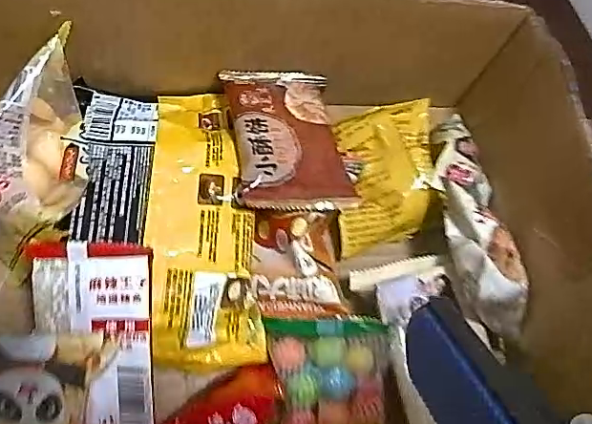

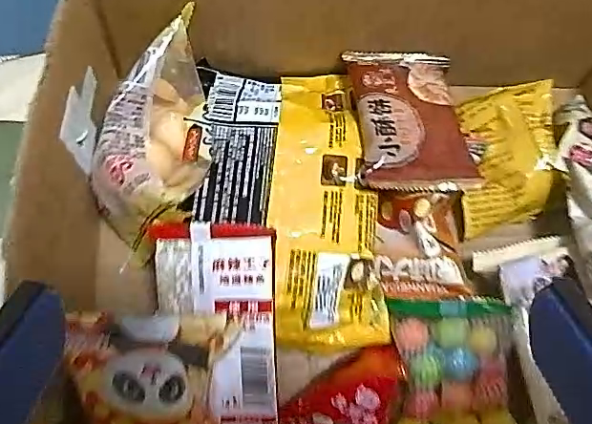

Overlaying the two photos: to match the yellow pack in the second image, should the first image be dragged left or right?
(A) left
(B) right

B

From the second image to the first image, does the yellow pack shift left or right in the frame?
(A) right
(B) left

B

